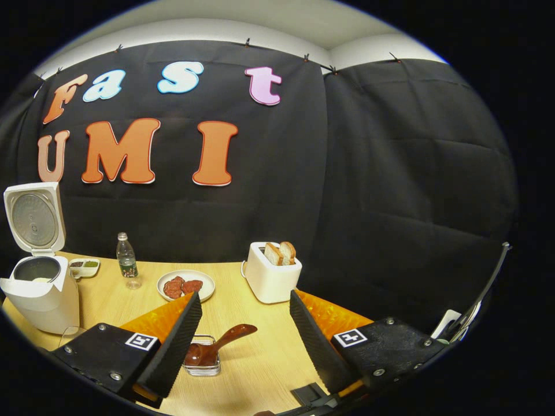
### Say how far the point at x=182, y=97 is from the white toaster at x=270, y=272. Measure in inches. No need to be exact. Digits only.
31

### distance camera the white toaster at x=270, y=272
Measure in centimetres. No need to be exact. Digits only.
43

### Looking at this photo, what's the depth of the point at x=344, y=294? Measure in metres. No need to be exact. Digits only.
0.69

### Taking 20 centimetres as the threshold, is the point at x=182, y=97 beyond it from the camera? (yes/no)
yes

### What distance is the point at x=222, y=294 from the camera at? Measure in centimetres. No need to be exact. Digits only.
48

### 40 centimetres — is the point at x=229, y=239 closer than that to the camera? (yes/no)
no

